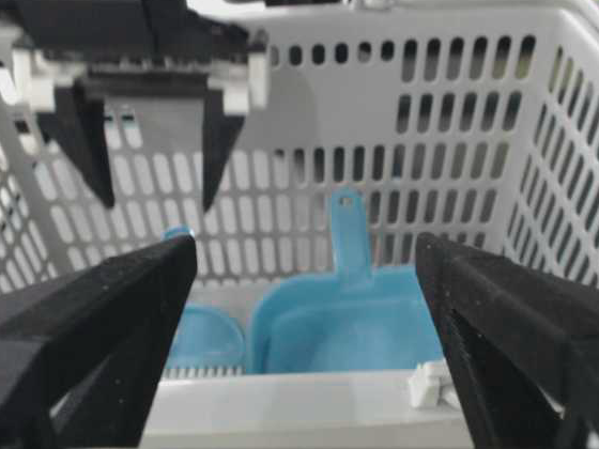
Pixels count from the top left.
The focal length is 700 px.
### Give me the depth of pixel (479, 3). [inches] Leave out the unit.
17.7

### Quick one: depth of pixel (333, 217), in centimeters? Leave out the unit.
50.0

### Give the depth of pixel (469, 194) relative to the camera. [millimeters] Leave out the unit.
556

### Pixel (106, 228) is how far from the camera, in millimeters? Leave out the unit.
553

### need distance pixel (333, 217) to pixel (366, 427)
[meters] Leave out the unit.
0.283

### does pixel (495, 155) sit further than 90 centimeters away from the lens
no

